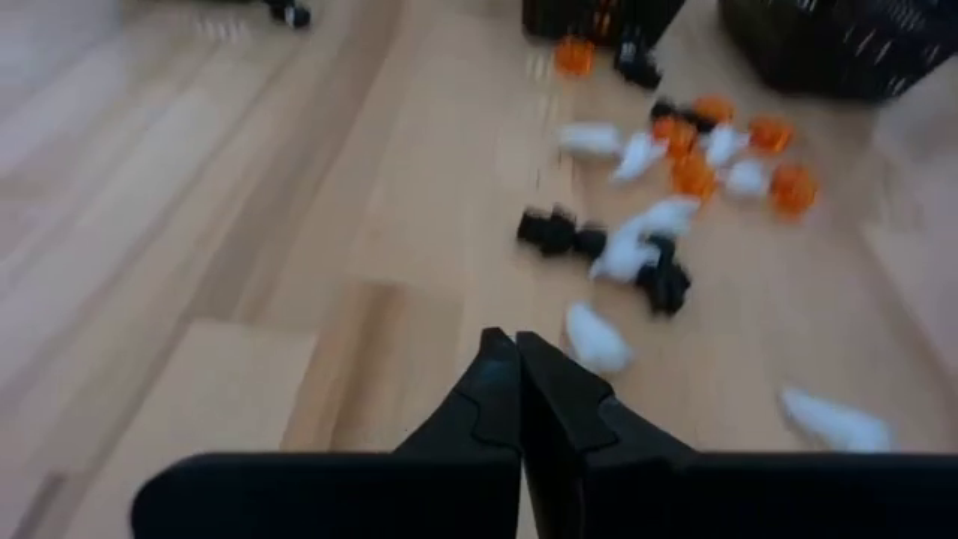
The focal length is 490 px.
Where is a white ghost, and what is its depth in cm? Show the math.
Position in the image: (600, 349)
Opposite edges: (566, 315), (620, 369)
Size in the image = sqrt((620 - 566)^2 + (369 - 315)^2) = 76 px
Real size: about 2.7 cm
Distance from the camera = focal length * real size / size in the image = 490 * 2.7 / 76 = 17.4 cm
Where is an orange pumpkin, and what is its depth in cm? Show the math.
Position in the image: (773, 132)
Opposite edges: (750, 134), (792, 134)
Size in the image = 792 - 750 = 42 px
Real size: about 2.2 cm
Distance from the camera = focal length * real size / size in the image = 490 * 2.2 / 42 = 25.7 cm
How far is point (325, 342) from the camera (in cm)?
15.9
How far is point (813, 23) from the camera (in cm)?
27.6
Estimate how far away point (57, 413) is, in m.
0.135
